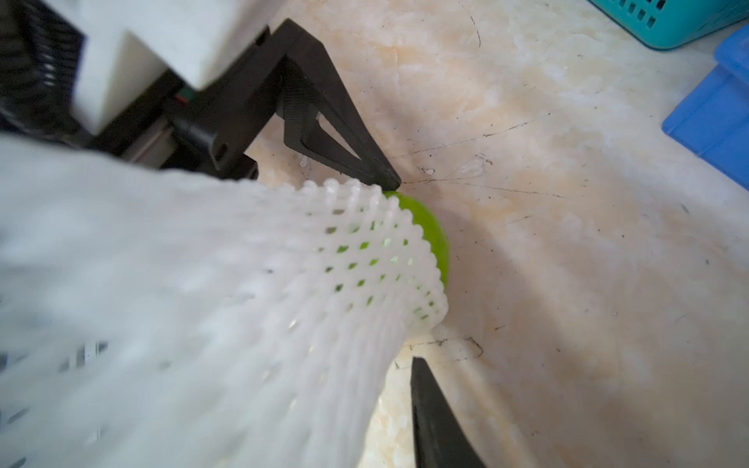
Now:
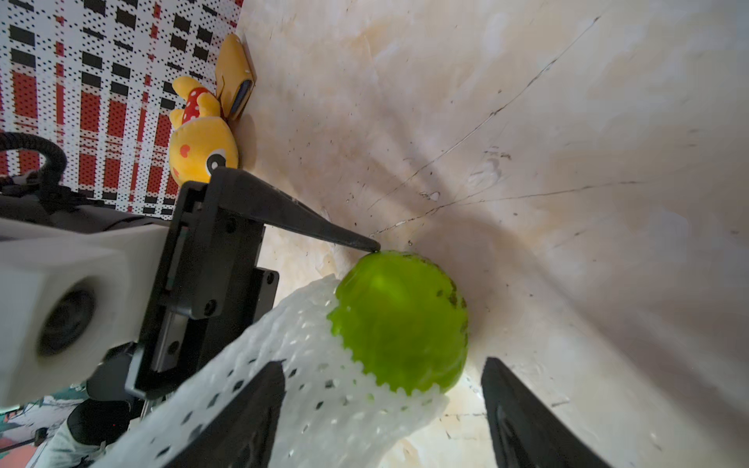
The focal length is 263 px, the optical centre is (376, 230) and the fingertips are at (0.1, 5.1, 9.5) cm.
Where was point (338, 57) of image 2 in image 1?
[363, 49]
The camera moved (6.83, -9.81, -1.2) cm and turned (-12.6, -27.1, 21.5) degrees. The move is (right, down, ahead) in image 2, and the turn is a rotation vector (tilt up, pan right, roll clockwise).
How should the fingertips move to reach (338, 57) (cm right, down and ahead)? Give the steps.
Same point in image 1: (363, 49)
Lens distortion: small
Corrected for the turn = (363, 49) rotated by (12.6, 27.1, -21.5) degrees = (404, -63)
Disparity in y = -63 - 57 = -120 px
Pixels from centre = -63 - 230 = -293 px
Depth = (focal length * move down - pixels from centre * move ahead) / disparity = (263 * (-9.81) - (-293) * (-1.2)) / (-120) = (-2580.03 - 351.6) / (-120) = -2931.63 / (-120) = 24.4 cm
Right of the camera ~ -3.6 cm
Down from the camera ~ -15.0 cm
Offset = (right, down, depth) - fingertips = (-3.6, -15.0, 24.4) - (0.1, 5.1, 9.5) = (-3.7, -20.1, 14.9) cm
Is that point where the fingertips would close? no
